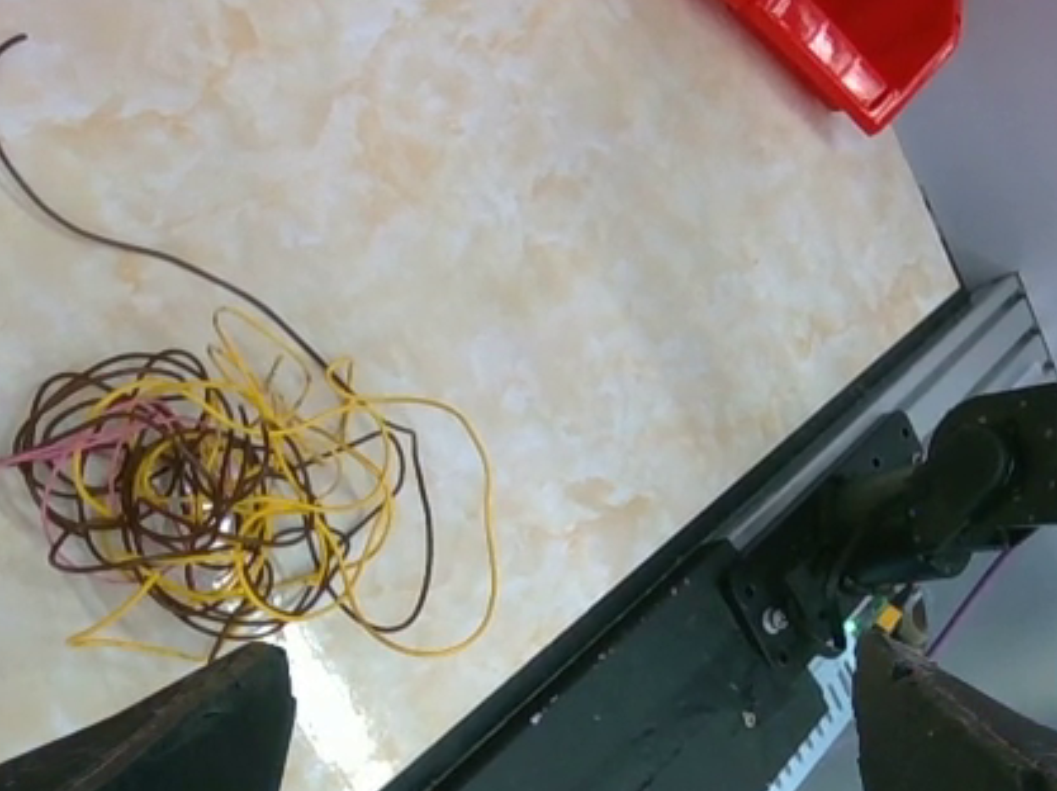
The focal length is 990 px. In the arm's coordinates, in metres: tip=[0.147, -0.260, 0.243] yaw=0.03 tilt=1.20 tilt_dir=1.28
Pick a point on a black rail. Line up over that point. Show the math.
Black rail: pixel (574, 764)
Where the gripper would land: (149, 713)
Offset right in the image ~ 0.179 m
Offset up in the image ~ -0.017 m
Image right, in the arm's axes = (cos(yaw), sin(yaw)) = (cos(0.03), sin(0.03)) = (1.000, 0.030)
Image up, in the arm's axes = (-sin(yaw), cos(yaw)) = (-0.030, 1.000)
Move = offset right * image right + offset up * image up = 0.179 * (1.000, 0.030) + (-0.017) * (-0.030, 1.000) = (0.180, -0.012) m
Target = tip + move = (0.147, -0.260) + (0.180, -0.012) = (0.327, -0.272) m
Length of the move = sqrt(0.180**2 + (-0.012)**2) = 0.180 m
Lined up before moving (within 0.02 m)? 0.180 >= 0.02, so no
